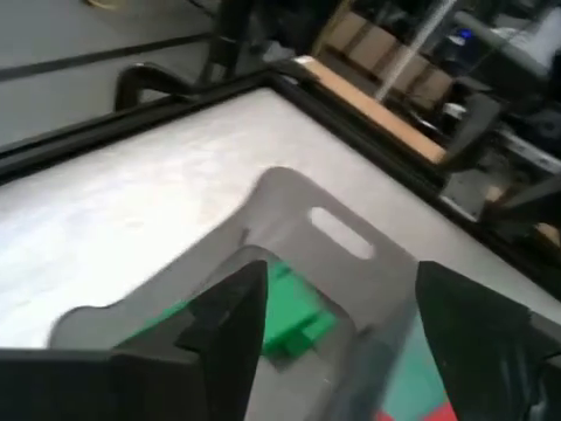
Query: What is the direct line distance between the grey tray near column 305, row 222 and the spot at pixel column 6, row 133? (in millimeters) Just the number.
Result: 1634
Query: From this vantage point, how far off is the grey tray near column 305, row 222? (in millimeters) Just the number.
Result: 289
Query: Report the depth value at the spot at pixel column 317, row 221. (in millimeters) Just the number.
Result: 284
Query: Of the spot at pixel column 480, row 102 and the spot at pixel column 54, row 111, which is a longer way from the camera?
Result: spot at pixel column 54, row 111
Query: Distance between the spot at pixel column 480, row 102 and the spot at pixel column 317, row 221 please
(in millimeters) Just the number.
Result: 161
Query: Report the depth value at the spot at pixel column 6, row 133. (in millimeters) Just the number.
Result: 1486
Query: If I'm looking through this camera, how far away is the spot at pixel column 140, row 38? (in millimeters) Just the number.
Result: 2276
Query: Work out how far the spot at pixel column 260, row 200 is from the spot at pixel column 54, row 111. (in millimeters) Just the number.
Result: 1716
